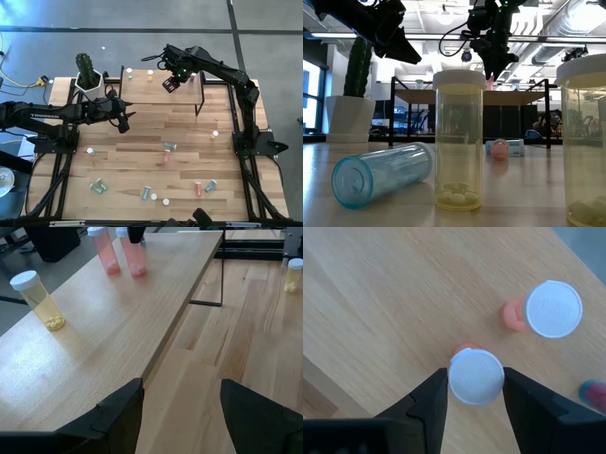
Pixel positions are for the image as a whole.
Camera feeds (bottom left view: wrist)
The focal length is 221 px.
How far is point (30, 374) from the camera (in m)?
0.210
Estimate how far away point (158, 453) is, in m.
0.285
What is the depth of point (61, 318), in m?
0.255
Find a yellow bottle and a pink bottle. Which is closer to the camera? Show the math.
Yellow bottle: pixel (39, 299), depth ≈ 22.7 cm
Pink bottle: pixel (103, 249), depth ≈ 30.0 cm
Depths: 22.7 < 30.0
Answer: yellow bottle
